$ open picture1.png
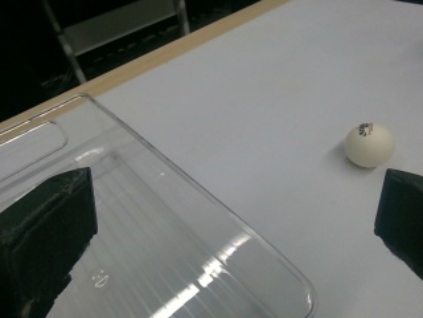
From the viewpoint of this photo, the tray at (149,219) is 261 mm away.
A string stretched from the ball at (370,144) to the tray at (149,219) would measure 205 mm.
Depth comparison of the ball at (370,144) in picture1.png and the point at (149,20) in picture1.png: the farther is the point at (149,20) in picture1.png.
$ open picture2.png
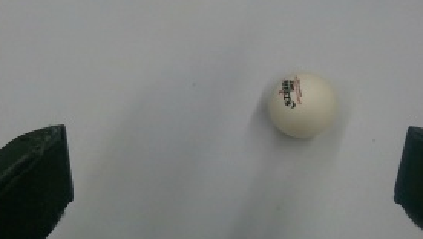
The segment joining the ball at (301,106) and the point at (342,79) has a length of 63 mm.
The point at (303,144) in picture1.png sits 306 mm from the camera.
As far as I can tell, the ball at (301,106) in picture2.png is 190 mm from the camera.
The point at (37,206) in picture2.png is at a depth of 71 mm.
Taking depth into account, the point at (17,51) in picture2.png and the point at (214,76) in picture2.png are 187 mm apart.
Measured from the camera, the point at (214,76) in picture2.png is 252 mm away.
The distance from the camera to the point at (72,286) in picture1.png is 226 mm.
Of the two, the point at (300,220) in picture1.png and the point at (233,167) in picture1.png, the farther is the point at (233,167) in picture1.png.
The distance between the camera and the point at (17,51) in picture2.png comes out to 298 mm.
